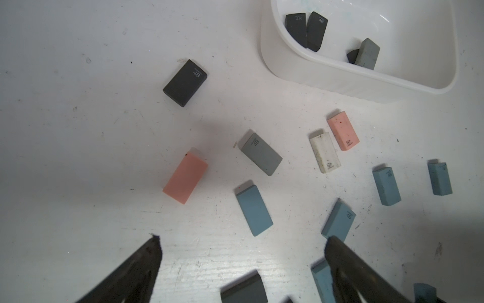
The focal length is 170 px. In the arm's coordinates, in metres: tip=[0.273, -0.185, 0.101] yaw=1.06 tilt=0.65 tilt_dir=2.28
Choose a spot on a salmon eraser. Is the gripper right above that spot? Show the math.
Salmon eraser: at (185, 178)
Going straight down, the gripper lands at: (219, 210)
Gap right in the image ≈ -0.035 m
Gap up in the image ≈ 0.032 m
Image right, in the arm's axes = (cos(yaw), sin(yaw)) = (cos(1.06), sin(1.06)) = (0.489, 0.872)
Image up, in the arm's axes = (-sin(yaw), cos(yaw)) = (-0.872, 0.489)
Move = gap right * image right + gap up * image up = -0.035 * (0.489, 0.872) + 0.032 * (-0.872, 0.489) = (-0.045, -0.015) m
New position = tip + move = (0.273, -0.185) + (-0.045, -0.015) = (0.228, -0.200) m
Distance to move = sqrt((-0.045)^2 + (-0.015)^2) = 0.047 m
Lined up (within 0.02 m)? 0.047 >= 0.02, so no
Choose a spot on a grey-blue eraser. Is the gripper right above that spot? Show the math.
Grey-blue eraser: at (251, 202)
Going straight down, the gripper lands at: (219, 210)
Gap right in the image ≈ 0.034 m
Gap up in the image ≈ 0.007 m
Image right, in the arm's axes = (cos(yaw), sin(yaw)) = (cos(1.06), sin(1.06)) = (0.489, 0.872)
Image up, in the arm's axes = (-sin(yaw), cos(yaw)) = (-0.872, 0.489)
Move = gap right * image right + gap up * image up = 0.034 * (0.489, 0.872) + 0.007 * (-0.872, 0.489) = (0.011, 0.033) m
New position = tip + move = (0.273, -0.185) + (0.011, 0.033) = (0.284, -0.152) m
Distance to move = sqrt(0.011^2 + 0.033^2) = 0.035 m
Lined up (within 0.02 m)? 0.035 >= 0.02, so no
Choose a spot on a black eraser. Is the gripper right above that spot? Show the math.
Black eraser: at (180, 89)
Going straight down, the gripper lands at: (219, 210)
Gap right in the image ≈ -0.044 m
Gap up in the image ≈ 0.120 m
Image right, in the arm's axes = (cos(yaw), sin(yaw)) = (cos(1.06), sin(1.06)) = (0.489, 0.872)
Image up, in the arm's axes = (-sin(yaw), cos(yaw)) = (-0.872, 0.489)
Move = gap right * image right + gap up * image up = -0.044 * (0.489, 0.872) + 0.120 * (-0.872, 0.489) = (-0.126, 0.020) m
New position = tip + move = (0.273, -0.185) + (-0.126, 0.020) = (0.147, -0.165) m
Distance to move = sqrt((-0.126)^2 + 0.020^2) = 0.128 m
Lined up (within 0.02 m)? 0.128 >= 0.02, so no
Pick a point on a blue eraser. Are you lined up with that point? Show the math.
Blue eraser: at (384, 176)
Going straight down, the gripper lands at: (219, 210)
Gap right in the image ≈ 0.221 m
Gap up in the image ≈ 0.033 m
Image right, in the arm's axes = (cos(yaw), sin(yaw)) = (cos(1.06), sin(1.06)) = (0.489, 0.872)
Image up, in the arm's axes = (-sin(yaw), cos(yaw)) = (-0.872, 0.489)
Move = gap right * image right + gap up * image up = 0.221 * (0.489, 0.872) + 0.033 * (-0.872, 0.489) = (0.079, 0.209) m
New position = tip + move = (0.273, -0.185) + (0.079, 0.209) = (0.352, 0.024) m
Distance to move = sqrt(0.079^2 + 0.209^2) = 0.223 m
Lined up (within 0.02 m)? 0.223 >= 0.02, so no
